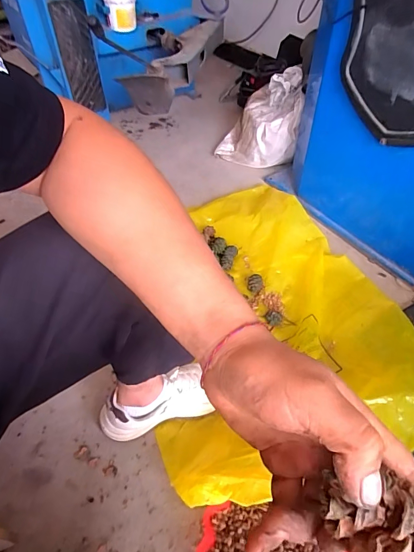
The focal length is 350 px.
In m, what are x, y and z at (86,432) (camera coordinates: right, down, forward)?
(-0.239, 0.311, 0.706)

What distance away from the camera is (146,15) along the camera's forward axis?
1423 millimetres

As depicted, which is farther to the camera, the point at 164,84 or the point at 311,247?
the point at 164,84

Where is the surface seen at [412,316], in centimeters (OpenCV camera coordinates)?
(52.4, 10.2, 89.2)

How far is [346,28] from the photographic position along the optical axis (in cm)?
82.1

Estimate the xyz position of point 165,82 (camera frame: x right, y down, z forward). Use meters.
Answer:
(-0.134, -0.630, 1.154)

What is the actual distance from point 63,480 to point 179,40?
1.413 m

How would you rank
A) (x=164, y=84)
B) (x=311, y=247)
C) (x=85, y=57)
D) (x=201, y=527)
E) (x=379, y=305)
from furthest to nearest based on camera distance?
(x=85, y=57)
(x=164, y=84)
(x=311, y=247)
(x=379, y=305)
(x=201, y=527)

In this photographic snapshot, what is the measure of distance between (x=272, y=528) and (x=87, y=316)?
26.8 centimetres

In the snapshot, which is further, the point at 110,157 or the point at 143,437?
the point at 143,437

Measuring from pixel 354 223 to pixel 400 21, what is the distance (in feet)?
1.720

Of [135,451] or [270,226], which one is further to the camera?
[270,226]

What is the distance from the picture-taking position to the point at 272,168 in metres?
1.330

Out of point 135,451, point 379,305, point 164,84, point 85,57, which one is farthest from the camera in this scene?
point 85,57

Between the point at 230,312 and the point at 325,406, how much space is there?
0.083 m

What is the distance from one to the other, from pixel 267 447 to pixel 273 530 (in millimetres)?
50

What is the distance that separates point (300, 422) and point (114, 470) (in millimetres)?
608

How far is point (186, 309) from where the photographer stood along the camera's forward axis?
0.804 ft

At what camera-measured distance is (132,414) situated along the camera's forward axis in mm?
654

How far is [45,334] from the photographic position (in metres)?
0.382

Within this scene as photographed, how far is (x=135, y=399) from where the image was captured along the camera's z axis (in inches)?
24.90

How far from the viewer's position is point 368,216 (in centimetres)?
104.5

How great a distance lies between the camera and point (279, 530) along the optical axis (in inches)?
7.73
